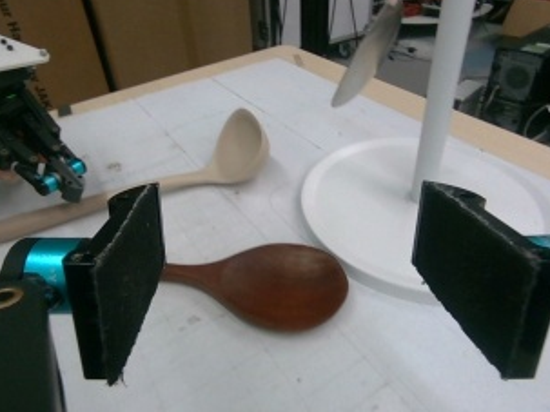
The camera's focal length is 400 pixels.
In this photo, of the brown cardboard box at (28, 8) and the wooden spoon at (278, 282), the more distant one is the brown cardboard box.
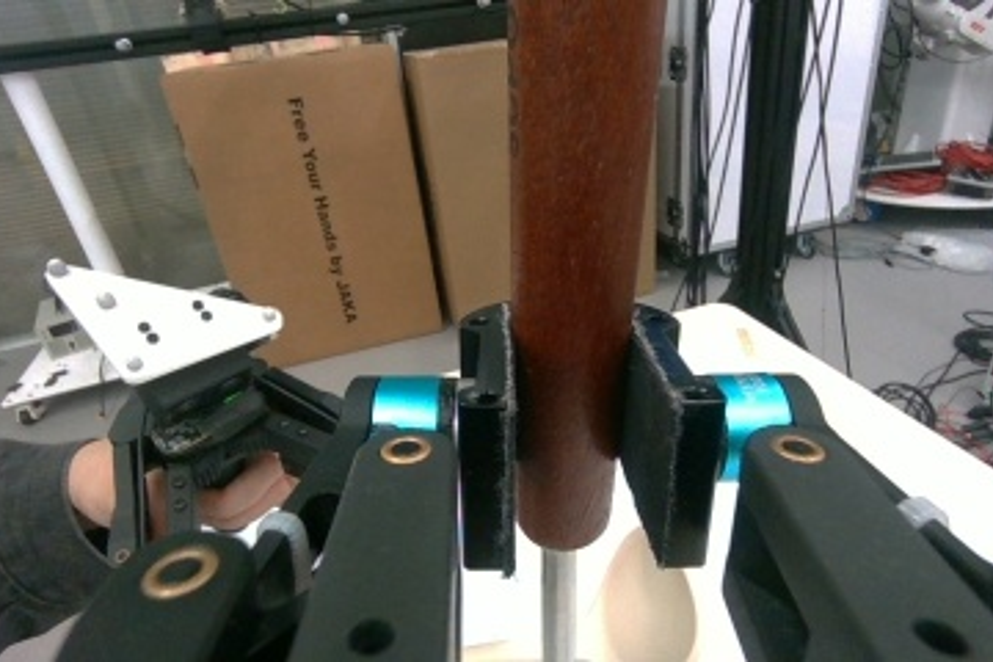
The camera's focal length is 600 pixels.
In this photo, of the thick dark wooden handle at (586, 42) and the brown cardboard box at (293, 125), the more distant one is the brown cardboard box.
